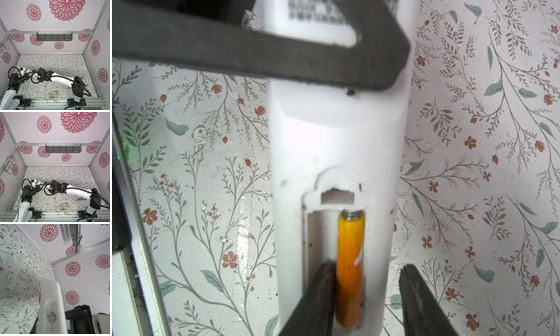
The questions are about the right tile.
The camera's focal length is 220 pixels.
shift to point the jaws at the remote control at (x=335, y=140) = 9 millimetres to the left, 60 millimetres up
